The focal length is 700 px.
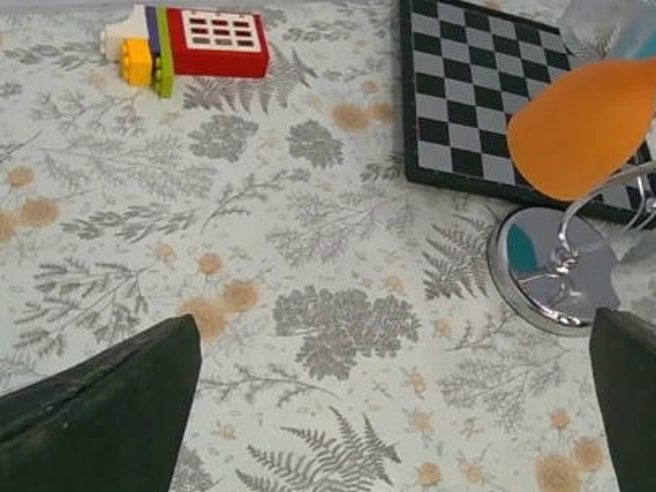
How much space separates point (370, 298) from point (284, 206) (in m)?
0.120

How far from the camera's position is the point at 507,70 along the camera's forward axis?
820mm

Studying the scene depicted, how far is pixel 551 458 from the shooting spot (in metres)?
0.581

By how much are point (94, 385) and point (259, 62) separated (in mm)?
653

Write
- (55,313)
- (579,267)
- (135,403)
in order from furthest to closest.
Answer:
(579,267) > (55,313) > (135,403)

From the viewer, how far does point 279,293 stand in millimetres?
606

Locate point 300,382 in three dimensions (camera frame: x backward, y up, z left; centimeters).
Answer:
(-56.7, -11.0, 2.0)

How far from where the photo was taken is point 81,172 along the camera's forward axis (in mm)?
627

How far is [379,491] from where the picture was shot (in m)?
0.533

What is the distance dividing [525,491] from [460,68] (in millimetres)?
475

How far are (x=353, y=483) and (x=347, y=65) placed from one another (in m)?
0.461

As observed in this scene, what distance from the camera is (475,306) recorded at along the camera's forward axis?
648 mm

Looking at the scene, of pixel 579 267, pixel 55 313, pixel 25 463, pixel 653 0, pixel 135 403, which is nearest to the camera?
pixel 25 463

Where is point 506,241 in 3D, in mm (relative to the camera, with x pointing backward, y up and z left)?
(-677, 4, -178)

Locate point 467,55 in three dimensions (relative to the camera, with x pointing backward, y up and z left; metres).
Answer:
(-0.817, 0.228, -0.168)

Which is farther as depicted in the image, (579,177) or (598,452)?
(598,452)

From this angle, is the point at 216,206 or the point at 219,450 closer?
the point at 219,450

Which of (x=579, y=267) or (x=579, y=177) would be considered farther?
(x=579, y=267)

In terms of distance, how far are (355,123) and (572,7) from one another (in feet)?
0.928

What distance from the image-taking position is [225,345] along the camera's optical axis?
1.870 ft

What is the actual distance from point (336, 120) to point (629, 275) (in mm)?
343

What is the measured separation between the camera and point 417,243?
673 mm

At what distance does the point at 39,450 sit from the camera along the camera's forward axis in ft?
0.291
